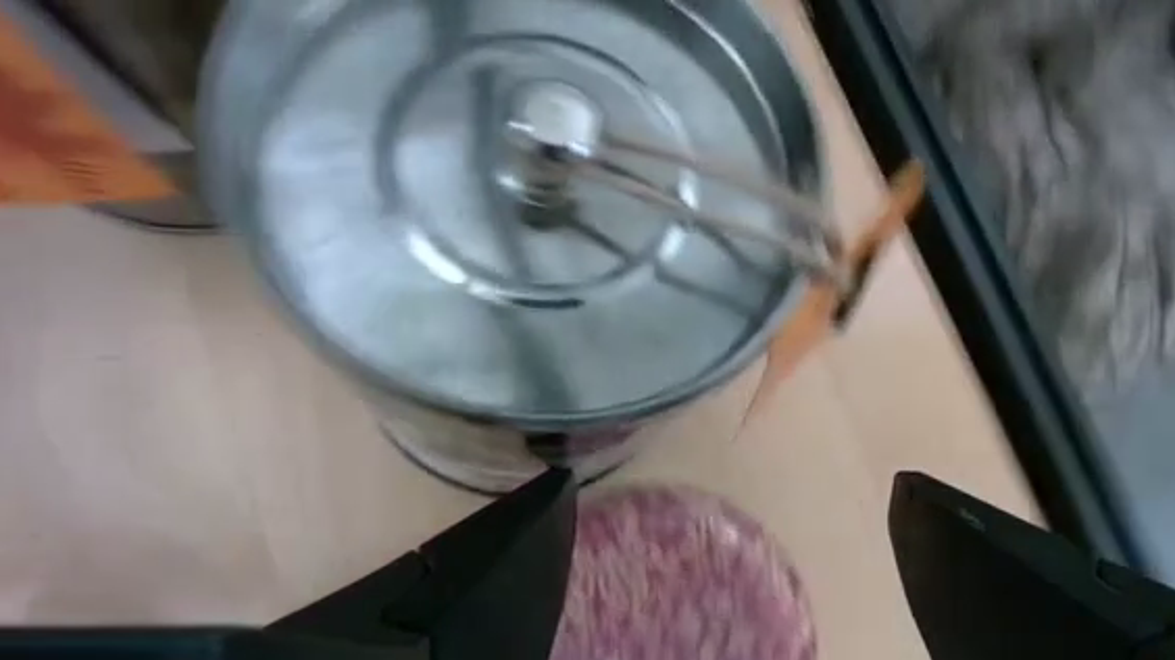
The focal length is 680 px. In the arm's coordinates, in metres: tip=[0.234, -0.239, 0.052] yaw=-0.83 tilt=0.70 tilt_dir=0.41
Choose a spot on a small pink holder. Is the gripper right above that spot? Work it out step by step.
Small pink holder: at (673, 623)
Going straight down, the gripper lands at: (687, 517)
Error right in the picture: about -0.003 m
Error up in the picture: about -0.019 m
Picture right, in the arm's axes = (cos(yaw), sin(yaw)) = (cos(-0.83), sin(-0.83)) = (0.675, -0.738)
Picture up, in the arm's axes = (-sin(yaw), cos(yaw)) = (0.738, 0.675)
Move = error right * picture right + error up * picture up = -0.003 * (0.675, -0.738) + (-0.019) * (0.738, 0.675) = (-0.016, -0.011) m
Goal = tip + move = (0.234, -0.239) + (-0.016, -0.011) = (0.218, -0.250) m
Distance to move = sqrt((-0.016)^2 + (-0.011)^2) = 0.019 m
Lined up (within 0.02 m)? 0.019 < 0.02, so yes
